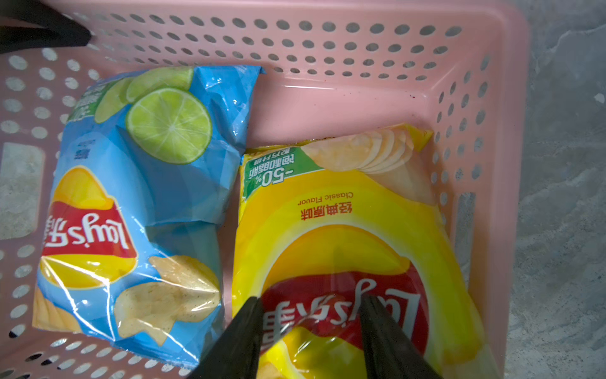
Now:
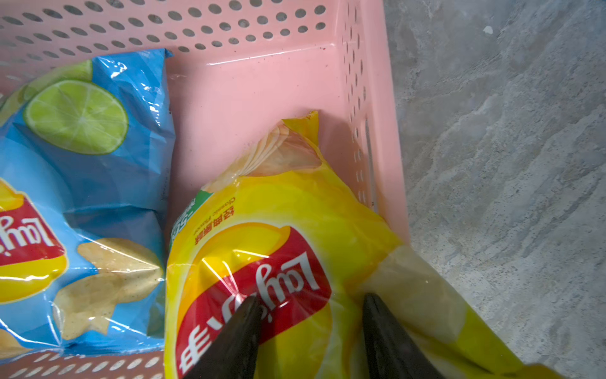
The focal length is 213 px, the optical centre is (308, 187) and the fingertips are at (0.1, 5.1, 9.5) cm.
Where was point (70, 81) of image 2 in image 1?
[170, 89]
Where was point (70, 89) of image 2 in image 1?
[169, 97]
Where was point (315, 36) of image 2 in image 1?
[410, 84]
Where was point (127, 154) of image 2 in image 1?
[204, 165]
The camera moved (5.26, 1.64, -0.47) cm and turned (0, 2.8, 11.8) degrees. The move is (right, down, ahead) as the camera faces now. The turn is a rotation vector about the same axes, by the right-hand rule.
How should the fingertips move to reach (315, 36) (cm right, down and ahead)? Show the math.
Same point in image 1: (410, 84)
Lens distortion: small
Without the rotation = (410, 84) rotated by (0, -2.8, -11.8) degrees = (375, 69)
Parallax in x = 375 - 315 = 60 px
Pixels from centre = 375 - 308 = 67 px
Depth = (focal length * move right - pixels from centre * move ahead) / parallax = (213 * 5.26 - 67 * (-0.47)) / 60 = (1120.38 - (-31.49)) / 60 = 1151.87 / 60 = 19.2 cm
Right of the camera ≈ 0.7 cm
Down from the camera ≈ -12.7 cm
Offset = (right, down, depth) - fingertips = (0.7, -12.7, 19.2) - (0.1, 5.1, 9.5) = (0.6, -17.8, 9.7) cm
Is that point where the fingertips would close? no
